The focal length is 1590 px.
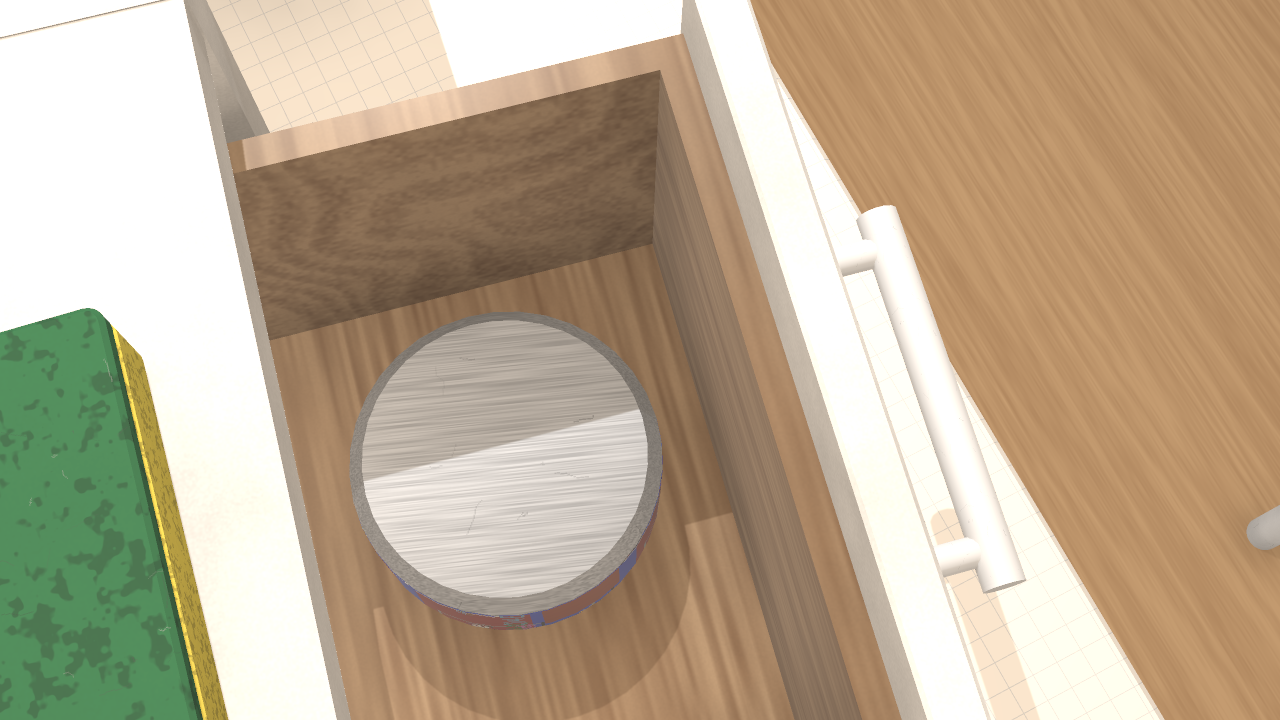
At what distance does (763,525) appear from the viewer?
405 mm

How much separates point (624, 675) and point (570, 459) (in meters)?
0.065

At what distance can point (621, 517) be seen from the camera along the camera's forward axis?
423 millimetres

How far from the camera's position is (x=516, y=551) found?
42.0 cm

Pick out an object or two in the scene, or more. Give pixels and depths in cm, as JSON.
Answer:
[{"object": "can", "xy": [507, 469], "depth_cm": 42.7}]

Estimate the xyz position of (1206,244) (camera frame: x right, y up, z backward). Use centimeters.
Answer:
(50.7, 10.3, -142.4)

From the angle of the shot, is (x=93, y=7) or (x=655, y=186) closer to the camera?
(x=93, y=7)

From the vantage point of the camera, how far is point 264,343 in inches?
12.61

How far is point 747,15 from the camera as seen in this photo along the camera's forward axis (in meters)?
0.355

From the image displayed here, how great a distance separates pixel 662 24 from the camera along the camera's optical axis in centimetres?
53.2

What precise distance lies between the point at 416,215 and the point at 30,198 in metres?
0.120

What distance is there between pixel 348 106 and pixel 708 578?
19.7 cm

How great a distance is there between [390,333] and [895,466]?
0.657ft

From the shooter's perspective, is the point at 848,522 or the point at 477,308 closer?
the point at 848,522

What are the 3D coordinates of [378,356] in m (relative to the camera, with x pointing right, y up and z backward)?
(-0.078, 0.001, -0.473)

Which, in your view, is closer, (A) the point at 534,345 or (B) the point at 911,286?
(B) the point at 911,286

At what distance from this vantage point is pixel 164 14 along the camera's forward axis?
331 mm

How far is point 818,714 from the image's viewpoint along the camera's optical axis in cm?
39.4
